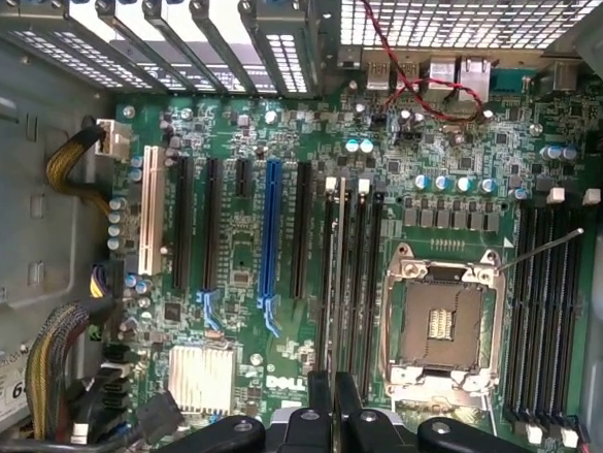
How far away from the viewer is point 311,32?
0.18 meters

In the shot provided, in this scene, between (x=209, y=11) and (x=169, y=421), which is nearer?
(x=209, y=11)

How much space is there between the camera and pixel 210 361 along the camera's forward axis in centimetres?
27.3

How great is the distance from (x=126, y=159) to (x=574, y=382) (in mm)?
333

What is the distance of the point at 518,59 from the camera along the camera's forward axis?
234 mm

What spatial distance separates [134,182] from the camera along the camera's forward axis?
0.919 ft

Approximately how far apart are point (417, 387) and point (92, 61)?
0.907 feet

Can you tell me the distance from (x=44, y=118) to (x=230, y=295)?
0.510 feet

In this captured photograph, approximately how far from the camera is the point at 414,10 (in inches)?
7.45

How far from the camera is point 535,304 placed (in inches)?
10.08

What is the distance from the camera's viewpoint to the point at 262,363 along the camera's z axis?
0.28 metres

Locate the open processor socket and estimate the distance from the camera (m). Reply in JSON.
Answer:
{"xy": [441, 324], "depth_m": 0.266}

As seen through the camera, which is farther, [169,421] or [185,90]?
[185,90]

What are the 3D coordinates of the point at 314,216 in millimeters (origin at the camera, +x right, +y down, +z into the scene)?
(9, -7, 273)

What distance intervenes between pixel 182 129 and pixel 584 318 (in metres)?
0.29

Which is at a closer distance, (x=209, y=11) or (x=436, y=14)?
(x=209, y=11)

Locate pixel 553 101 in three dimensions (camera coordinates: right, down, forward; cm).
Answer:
(16.0, -7.9, 25.8)

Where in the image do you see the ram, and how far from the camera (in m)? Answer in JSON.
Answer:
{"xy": [338, 278], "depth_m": 0.268}

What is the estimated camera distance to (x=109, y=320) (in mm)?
270
